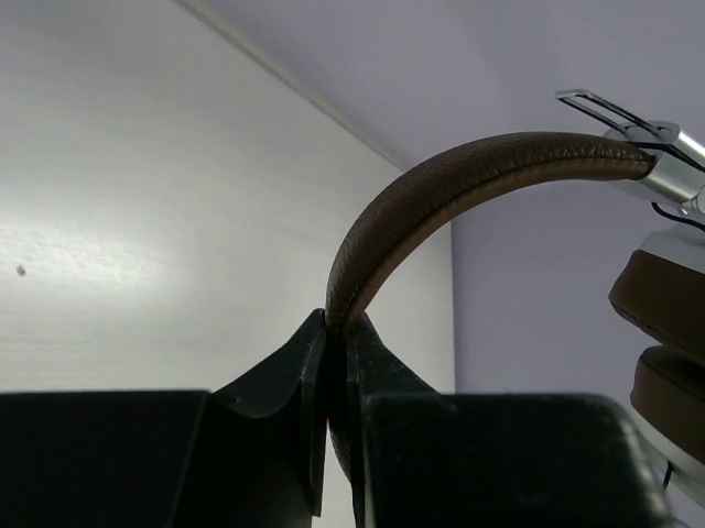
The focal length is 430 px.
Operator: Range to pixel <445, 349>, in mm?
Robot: Around 918 millimeters
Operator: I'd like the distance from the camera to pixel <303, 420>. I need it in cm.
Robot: Around 7.4 centimeters
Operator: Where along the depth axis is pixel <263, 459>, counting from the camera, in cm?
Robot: Around 5.3 centimeters
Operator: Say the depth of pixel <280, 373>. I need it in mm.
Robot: Around 89 millimeters
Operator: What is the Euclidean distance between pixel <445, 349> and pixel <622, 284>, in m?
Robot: Around 0.786 meters
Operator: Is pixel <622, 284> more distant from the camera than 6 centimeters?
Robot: Yes
